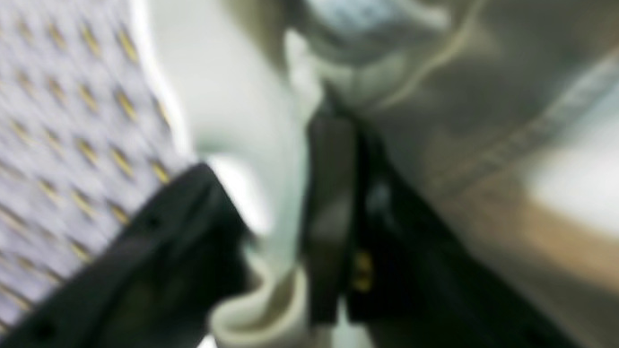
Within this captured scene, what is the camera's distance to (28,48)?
258 mm

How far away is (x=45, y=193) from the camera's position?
271 mm

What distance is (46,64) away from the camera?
251mm

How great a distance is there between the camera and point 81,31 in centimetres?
23.3

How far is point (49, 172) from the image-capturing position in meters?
0.265

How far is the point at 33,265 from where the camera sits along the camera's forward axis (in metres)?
0.290

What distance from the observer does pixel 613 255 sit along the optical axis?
0.423 ft
